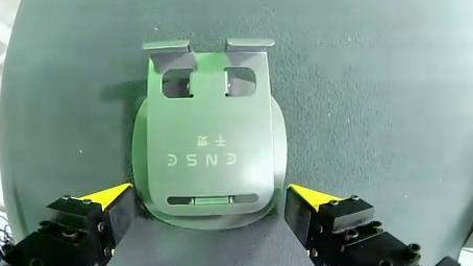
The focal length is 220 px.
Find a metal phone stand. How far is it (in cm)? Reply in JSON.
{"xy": [207, 144], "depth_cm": 9.7}
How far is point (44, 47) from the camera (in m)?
0.124
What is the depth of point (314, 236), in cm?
6.8
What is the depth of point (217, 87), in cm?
10.1
